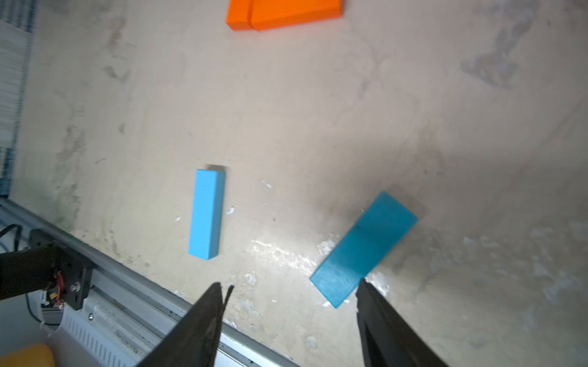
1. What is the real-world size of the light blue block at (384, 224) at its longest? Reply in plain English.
Somewhere around 8.8 cm.
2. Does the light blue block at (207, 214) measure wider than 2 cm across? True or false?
true
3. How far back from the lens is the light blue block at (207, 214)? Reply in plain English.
Roughly 21.4 cm.
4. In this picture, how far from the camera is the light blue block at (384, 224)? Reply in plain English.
It's 15.1 cm away.
